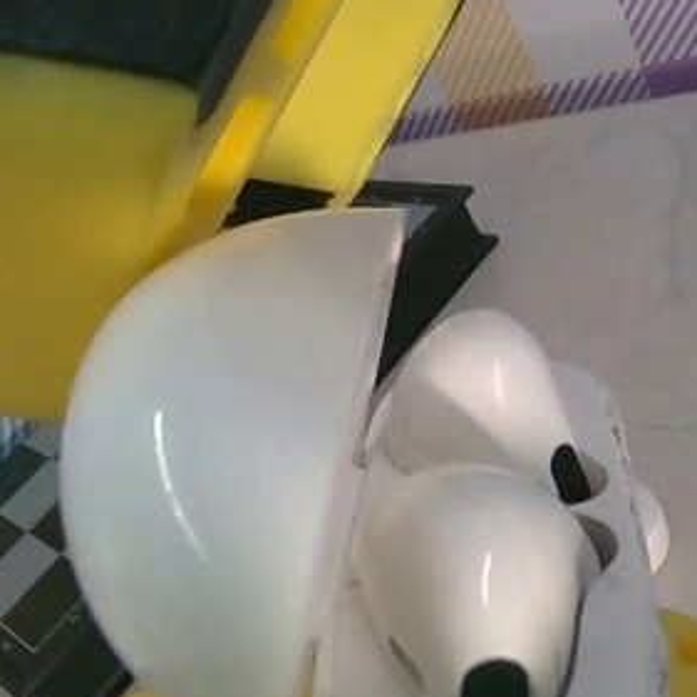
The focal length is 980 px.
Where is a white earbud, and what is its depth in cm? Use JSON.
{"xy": [475, 569], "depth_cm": 5.6}
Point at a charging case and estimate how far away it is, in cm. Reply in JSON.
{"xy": [221, 465], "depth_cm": 5.2}
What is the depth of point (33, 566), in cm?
48.8
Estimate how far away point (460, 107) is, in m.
0.84
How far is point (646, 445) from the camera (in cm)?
44.2
